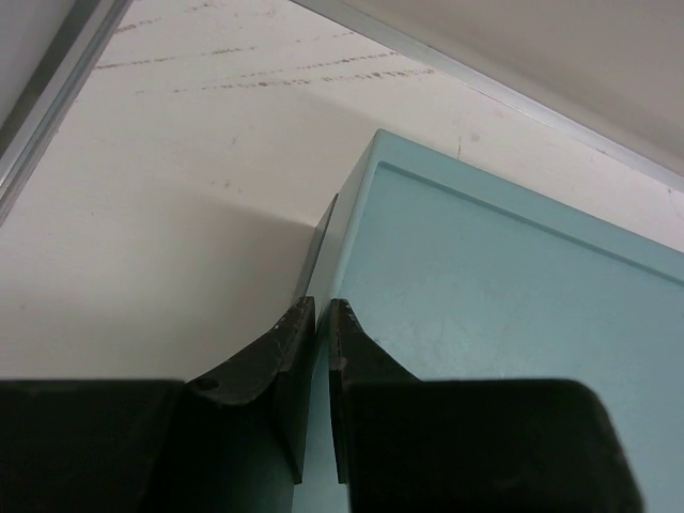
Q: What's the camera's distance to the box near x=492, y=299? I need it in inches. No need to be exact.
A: Roughly 7 inches from the viewpoint.
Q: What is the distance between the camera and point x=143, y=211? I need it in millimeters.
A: The depth is 303 millimeters.
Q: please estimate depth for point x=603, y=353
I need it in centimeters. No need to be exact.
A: Roughly 19 centimeters from the viewpoint.
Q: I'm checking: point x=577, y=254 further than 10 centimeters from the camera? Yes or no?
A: yes
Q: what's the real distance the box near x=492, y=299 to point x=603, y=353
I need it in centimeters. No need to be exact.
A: roughly 6 centimeters
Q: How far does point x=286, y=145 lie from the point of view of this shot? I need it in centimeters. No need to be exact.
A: Depth: 33 centimeters.
